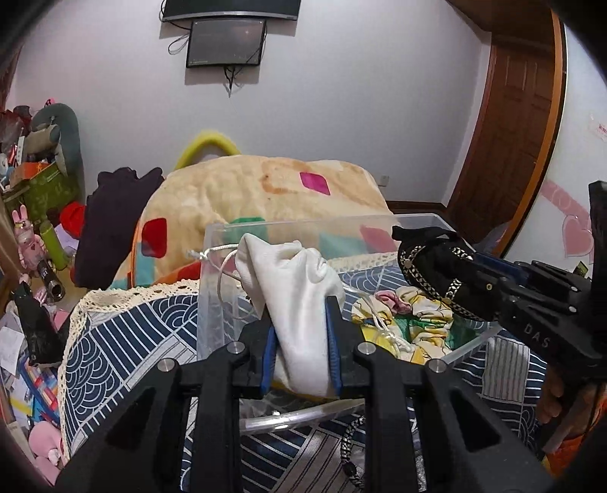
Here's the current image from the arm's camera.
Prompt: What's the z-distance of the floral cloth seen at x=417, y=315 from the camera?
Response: 6.2 inches

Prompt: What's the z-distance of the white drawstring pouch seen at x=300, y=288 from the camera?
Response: 4.4 inches

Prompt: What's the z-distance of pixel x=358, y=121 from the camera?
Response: 54.1 inches

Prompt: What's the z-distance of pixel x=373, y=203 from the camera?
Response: 27.9 inches

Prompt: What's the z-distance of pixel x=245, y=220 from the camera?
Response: 19.7 inches

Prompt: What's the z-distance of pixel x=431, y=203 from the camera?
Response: 82.4 inches

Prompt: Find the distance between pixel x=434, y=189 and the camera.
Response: 77.9 inches

